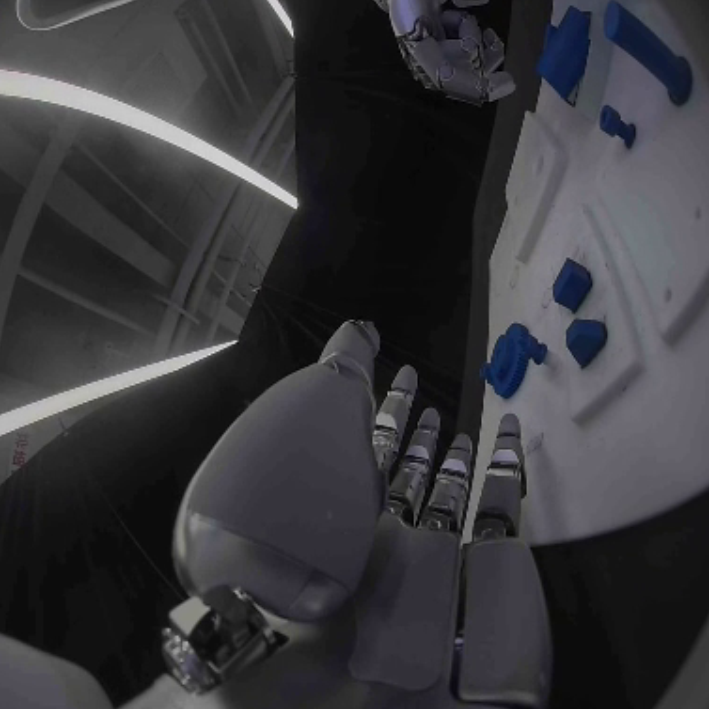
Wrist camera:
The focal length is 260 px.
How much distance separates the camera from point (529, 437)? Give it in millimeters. 165
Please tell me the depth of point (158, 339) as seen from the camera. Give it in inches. 68.3
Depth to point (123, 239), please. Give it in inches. 52.8
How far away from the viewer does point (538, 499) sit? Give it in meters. 0.132
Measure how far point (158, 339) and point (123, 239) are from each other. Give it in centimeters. 73.1
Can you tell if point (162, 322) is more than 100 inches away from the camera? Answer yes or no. no
